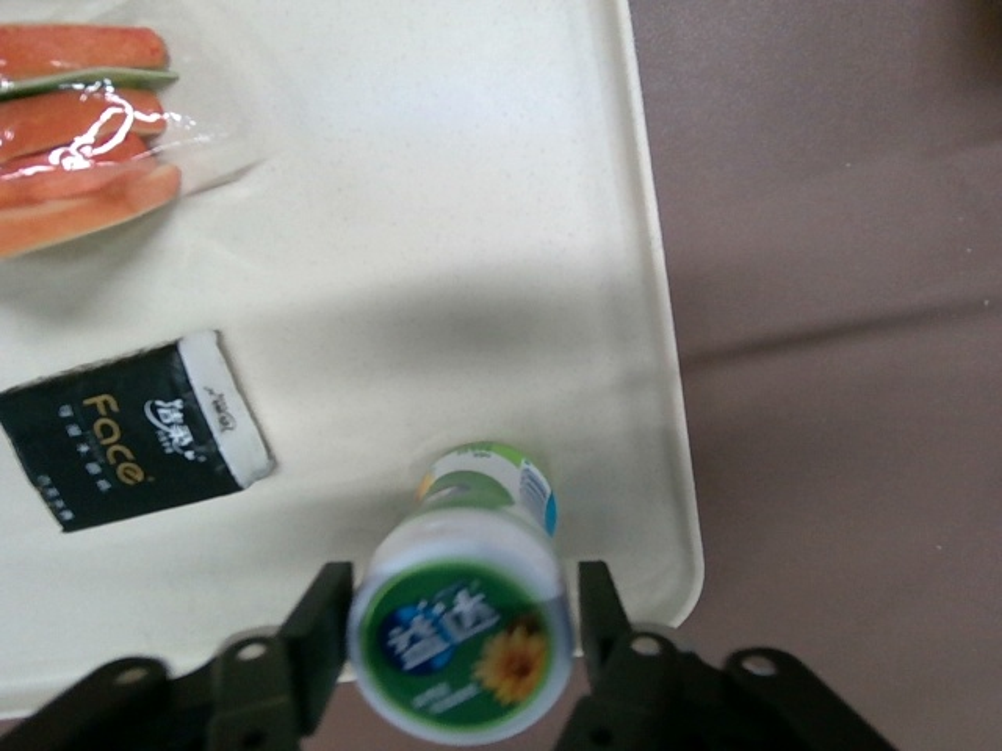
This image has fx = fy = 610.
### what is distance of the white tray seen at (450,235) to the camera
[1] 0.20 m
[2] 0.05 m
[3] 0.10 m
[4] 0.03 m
1

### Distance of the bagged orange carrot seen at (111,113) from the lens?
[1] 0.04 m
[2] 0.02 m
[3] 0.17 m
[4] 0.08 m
3

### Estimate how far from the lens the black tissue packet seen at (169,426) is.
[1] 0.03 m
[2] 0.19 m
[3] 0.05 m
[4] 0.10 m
2

